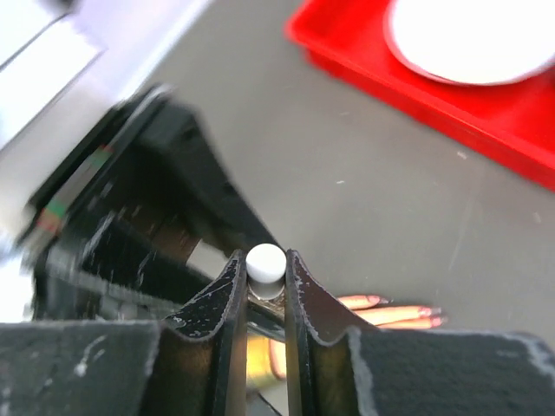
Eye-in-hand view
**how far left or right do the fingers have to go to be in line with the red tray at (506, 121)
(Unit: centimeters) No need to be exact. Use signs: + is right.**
30

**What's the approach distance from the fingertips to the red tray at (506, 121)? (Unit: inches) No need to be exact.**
11

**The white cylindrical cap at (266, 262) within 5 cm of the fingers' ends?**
yes

